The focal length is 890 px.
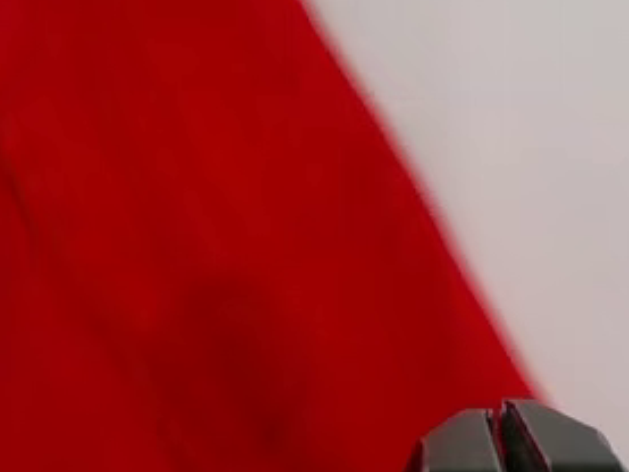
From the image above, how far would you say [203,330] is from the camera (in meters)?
0.16

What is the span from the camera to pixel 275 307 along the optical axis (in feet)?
0.53

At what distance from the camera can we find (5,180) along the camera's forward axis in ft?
0.67

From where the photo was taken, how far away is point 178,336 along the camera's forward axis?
16.1 centimetres

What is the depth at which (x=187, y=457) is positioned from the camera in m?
0.14

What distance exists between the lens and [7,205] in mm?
202
